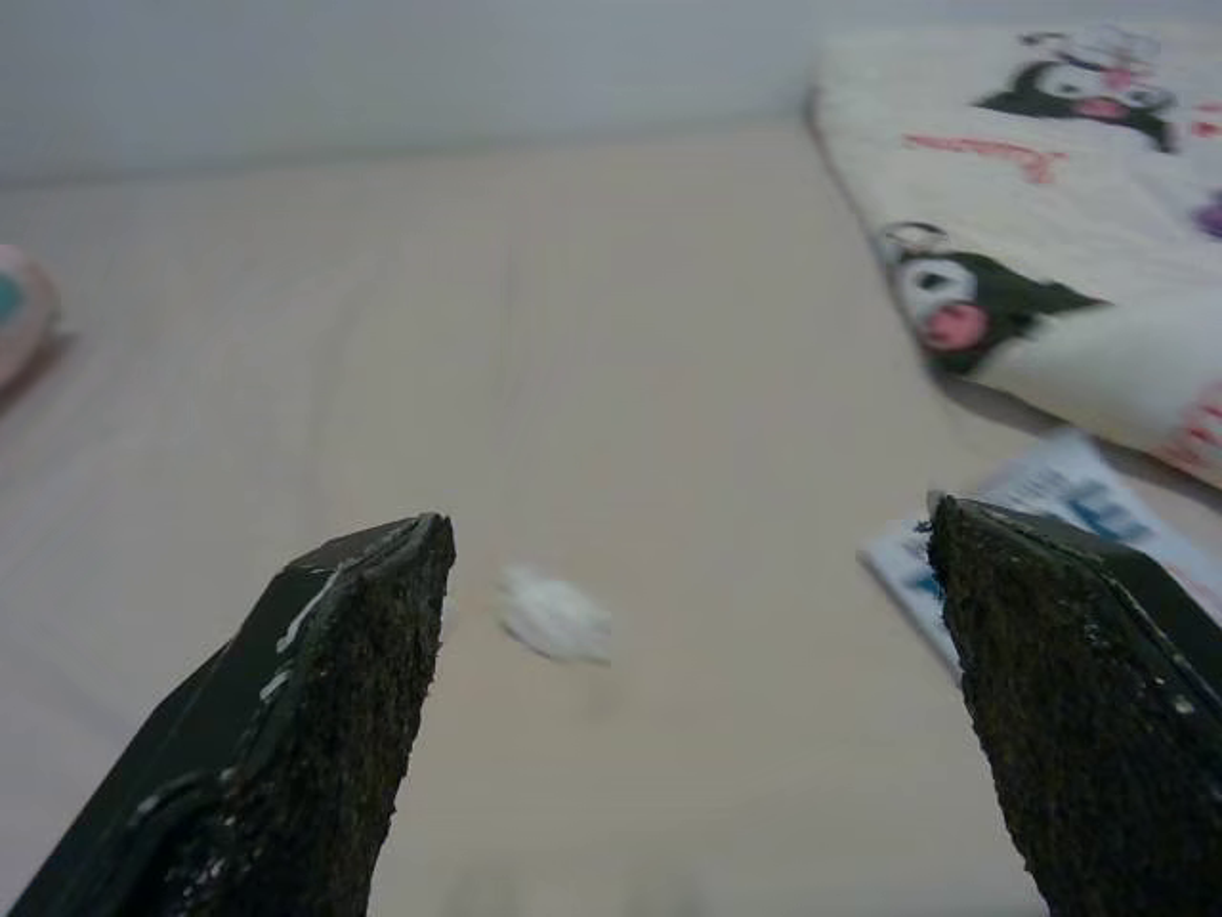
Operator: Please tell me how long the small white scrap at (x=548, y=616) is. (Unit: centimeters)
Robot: The estimated length of the small white scrap at (x=548, y=616) is 6.5 cm.
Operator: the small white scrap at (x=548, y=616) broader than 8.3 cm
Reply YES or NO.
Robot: NO
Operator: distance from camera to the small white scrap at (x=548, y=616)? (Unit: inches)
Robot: The camera sees the small white scrap at (x=548, y=616) at a depth of 17.4 in.
